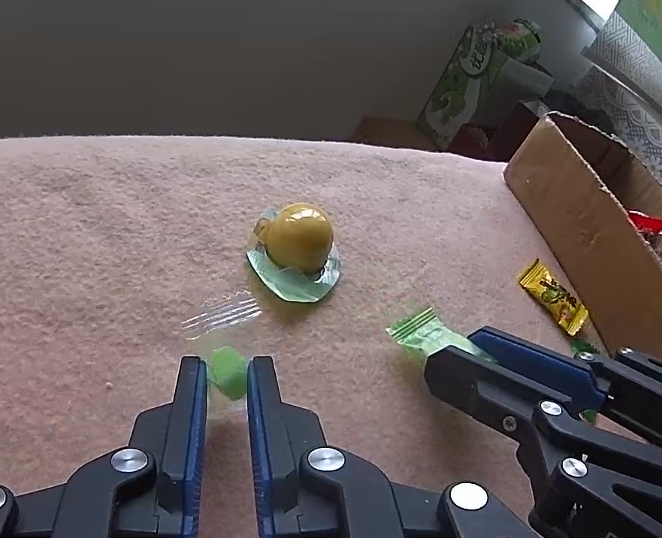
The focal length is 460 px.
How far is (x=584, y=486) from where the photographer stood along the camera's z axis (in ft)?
0.28

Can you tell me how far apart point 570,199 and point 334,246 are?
6.76 inches

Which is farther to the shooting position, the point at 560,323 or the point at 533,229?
the point at 533,229

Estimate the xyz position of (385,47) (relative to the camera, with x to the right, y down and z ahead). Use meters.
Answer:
(0.108, -0.375, 0.732)

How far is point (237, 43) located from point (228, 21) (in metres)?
0.04

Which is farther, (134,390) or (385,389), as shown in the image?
(385,389)

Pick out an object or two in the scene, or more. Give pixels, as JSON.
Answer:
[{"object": "clear-wrapped green candy", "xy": [227, 370]}]

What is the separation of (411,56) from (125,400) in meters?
0.81

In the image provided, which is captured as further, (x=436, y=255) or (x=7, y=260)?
(x=436, y=255)

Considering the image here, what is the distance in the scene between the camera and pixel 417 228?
234 mm

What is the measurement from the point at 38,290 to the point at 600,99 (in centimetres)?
129.4

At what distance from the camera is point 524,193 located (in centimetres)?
30.6

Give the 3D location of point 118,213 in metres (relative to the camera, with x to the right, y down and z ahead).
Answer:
(-0.079, -0.021, 0.159)

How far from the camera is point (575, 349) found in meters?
0.23

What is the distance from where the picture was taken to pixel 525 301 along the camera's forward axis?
23.8 cm

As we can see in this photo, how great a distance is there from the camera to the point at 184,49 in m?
0.57

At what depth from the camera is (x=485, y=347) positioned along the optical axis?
0.553ft

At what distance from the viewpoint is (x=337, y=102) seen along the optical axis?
2.584ft
